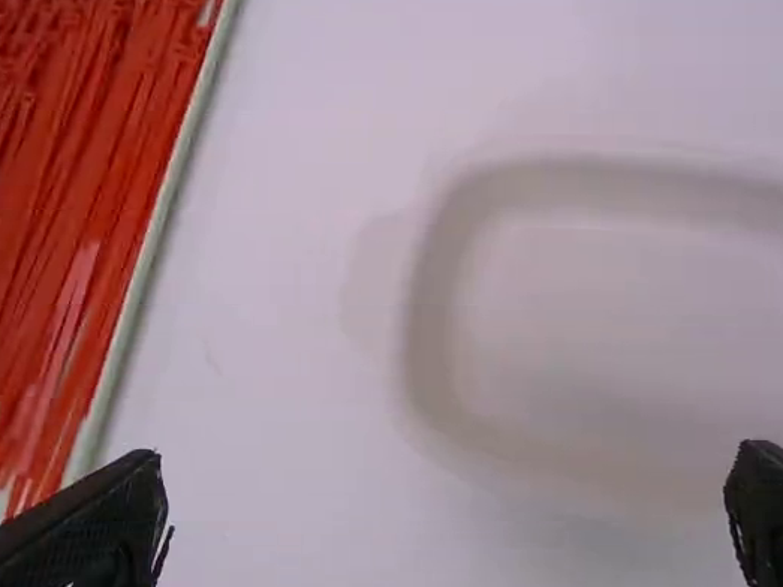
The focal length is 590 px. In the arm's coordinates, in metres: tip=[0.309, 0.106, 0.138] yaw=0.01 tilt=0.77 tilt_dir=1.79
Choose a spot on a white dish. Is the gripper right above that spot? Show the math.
White dish: at (640, 333)
Going straight down, the gripper lands at: (528, 459)
Gap right in the image: about 0.051 m
Gap up in the image: about 0.052 m
Image right, in the arm's axes = (cos(yaw), sin(yaw)) = (cos(0.01), sin(0.01)) = (1.000, 0.010)
Image up, in the arm's axes = (-sin(yaw), cos(yaw)) = (-0.010, 1.000)
Move = gap right * image right + gap up * image up = 0.051 * (1.000, 0.010) + 0.052 * (-0.010, 1.000) = (0.050, 0.053) m
Target = tip + move = (0.309, 0.106) + (0.050, 0.053) = (0.359, 0.159) m
Distance to move = sqrt(0.050^2 + 0.053^2) = 0.073 m
Lined up (within 0.02 m)? 0.073 >= 0.02, so no
